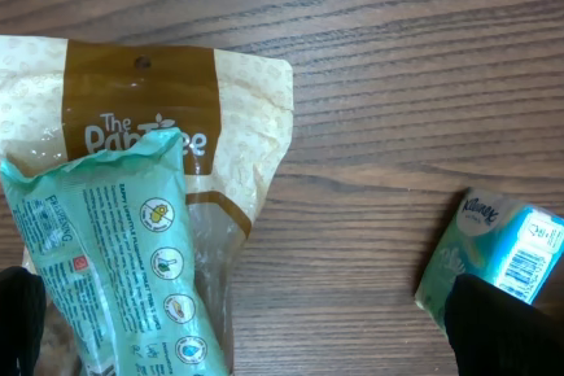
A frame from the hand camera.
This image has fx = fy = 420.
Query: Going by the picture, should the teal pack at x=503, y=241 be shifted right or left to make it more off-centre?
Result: right
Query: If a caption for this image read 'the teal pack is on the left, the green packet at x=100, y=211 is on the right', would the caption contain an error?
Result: yes
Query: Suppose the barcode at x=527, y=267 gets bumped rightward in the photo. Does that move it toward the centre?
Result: no
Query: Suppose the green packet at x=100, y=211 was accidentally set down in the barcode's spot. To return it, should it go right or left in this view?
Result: left
